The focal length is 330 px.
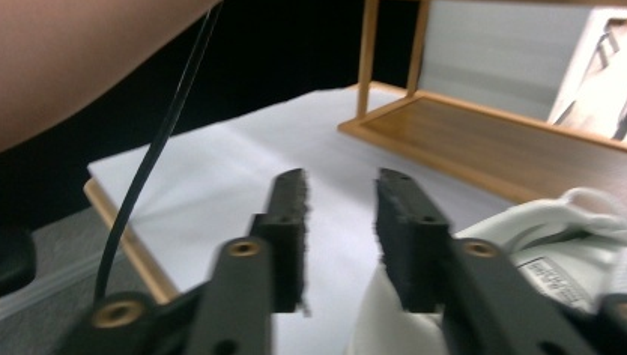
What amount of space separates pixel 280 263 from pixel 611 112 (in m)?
2.912

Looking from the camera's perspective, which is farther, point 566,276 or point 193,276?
point 193,276

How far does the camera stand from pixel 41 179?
105.7 centimetres

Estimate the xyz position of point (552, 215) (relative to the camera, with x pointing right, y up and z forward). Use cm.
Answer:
(12.2, -2.0, 16.6)

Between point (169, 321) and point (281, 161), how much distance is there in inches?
14.04

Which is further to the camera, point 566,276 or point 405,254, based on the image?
point 566,276

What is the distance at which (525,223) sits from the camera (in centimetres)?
16.8

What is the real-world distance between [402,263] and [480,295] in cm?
2.6

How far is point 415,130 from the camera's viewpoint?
1.563ft

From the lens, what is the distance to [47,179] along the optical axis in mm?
1070

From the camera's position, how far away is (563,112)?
1955 millimetres

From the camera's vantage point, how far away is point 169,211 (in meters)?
0.337

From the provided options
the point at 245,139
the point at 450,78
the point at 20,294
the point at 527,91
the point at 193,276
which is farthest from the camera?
the point at 450,78

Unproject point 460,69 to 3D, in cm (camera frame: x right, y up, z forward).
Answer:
(83.7, 61.1, 184.7)

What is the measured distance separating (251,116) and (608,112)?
8.682 feet

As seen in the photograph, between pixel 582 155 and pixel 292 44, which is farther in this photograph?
pixel 292 44

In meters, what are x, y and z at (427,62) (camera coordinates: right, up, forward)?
(0.689, 0.694, 1.961)

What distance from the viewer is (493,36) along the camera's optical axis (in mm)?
1674

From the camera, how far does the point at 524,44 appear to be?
1.598 meters

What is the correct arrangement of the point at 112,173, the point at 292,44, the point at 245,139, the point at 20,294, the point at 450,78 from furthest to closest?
the point at 450,78
the point at 292,44
the point at 20,294
the point at 245,139
the point at 112,173

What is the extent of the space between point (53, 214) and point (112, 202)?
1027 millimetres

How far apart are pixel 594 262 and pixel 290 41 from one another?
4.620 ft

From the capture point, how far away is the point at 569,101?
200.6 cm
